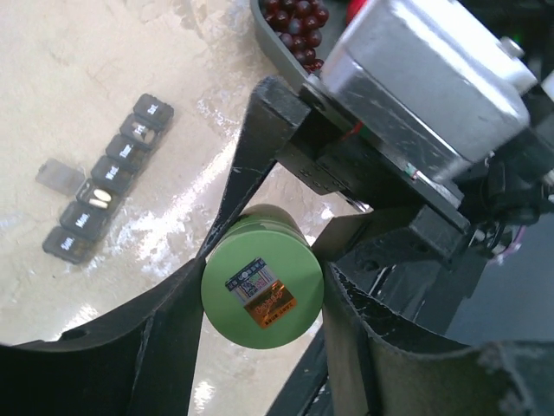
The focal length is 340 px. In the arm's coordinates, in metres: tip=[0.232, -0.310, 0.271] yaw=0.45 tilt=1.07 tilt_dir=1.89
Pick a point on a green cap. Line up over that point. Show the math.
Green cap: pixel (261, 289)
Where the gripper would land: (263, 266)
Gap right in the image ≈ -0.003 m
Gap up in the image ≈ -0.010 m
Image right, in the arm's axes = (cos(yaw), sin(yaw)) = (cos(0.45), sin(0.45)) = (0.900, 0.435)
Image up, in the arm's axes = (-sin(yaw), cos(yaw)) = (-0.435, 0.900)
Move = gap right · image right + gap up · image up = -0.003 · (0.900, 0.435) + (-0.010) · (-0.435, 0.900) = (0.002, -0.010) m
Goal = tip + move = (0.232, -0.310) + (0.002, -0.010) = (0.234, -0.320) m
Distance to move = √(0.002² + (-0.010)²) = 0.010 m
Lined up already (within 0.02 m)? 0.010 < 0.02, so yes
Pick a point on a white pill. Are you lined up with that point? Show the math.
White pill: pixel (99, 195)
Where the gripper would land: (263, 266)
Gap right in the image ≈ -0.134 m
Gap up in the image ≈ 0.087 m
Image right, in the arm's axes = (cos(yaw), sin(yaw)) = (cos(0.45), sin(0.45)) = (0.900, 0.435)
Image up, in the arm's axes = (-sin(yaw), cos(yaw)) = (-0.435, 0.900)
Move = gap right · image right + gap up · image up = -0.134 · (0.900, 0.435) + 0.087 · (-0.435, 0.900) = (-0.158, 0.020) m
Goal = tip + move = (0.232, -0.310) + (-0.158, 0.020) = (0.074, -0.290) m
Distance to move = √((-0.158)² + 0.020²) = 0.159 m
Lined up (within 0.02 m)? 0.159 ≥ 0.02, so no
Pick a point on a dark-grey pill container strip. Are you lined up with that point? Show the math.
Dark-grey pill container strip: pixel (108, 178)
Where the gripper would land: (263, 266)
Gap right in the image ≈ -0.123 m
Gap up in the image ≈ 0.103 m
Image right, in the arm's axes = (cos(yaw), sin(yaw)) = (cos(0.45), sin(0.45)) = (0.900, 0.435)
Image up, in the arm's axes = (-sin(yaw), cos(yaw)) = (-0.435, 0.900)
Move = gap right · image right + gap up · image up = -0.123 · (0.900, 0.435) + 0.103 · (-0.435, 0.900) = (-0.156, 0.039) m
Goal = tip + move = (0.232, -0.310) + (-0.156, 0.039) = (0.076, -0.271) m
Distance to move = √((-0.156)² + 0.039²) = 0.161 m
Lined up (within 0.02 m)? 0.161 ≥ 0.02, so no
